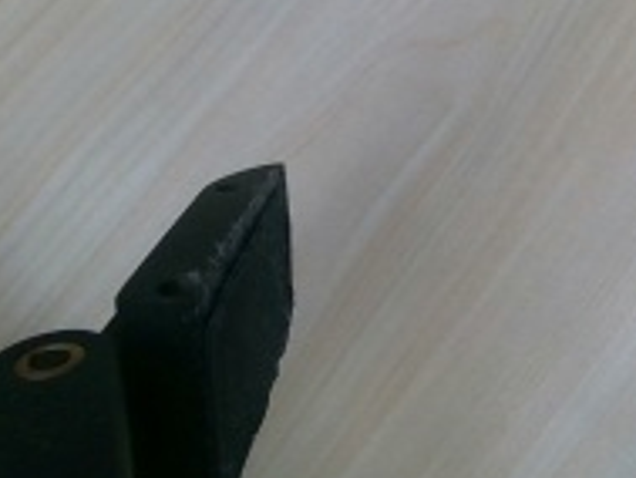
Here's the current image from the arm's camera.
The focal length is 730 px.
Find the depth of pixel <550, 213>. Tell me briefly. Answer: 222 millimetres, roughly.
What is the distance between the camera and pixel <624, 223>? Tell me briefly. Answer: I'd say 219 millimetres.
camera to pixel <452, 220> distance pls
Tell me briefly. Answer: About 227 millimetres from the camera.
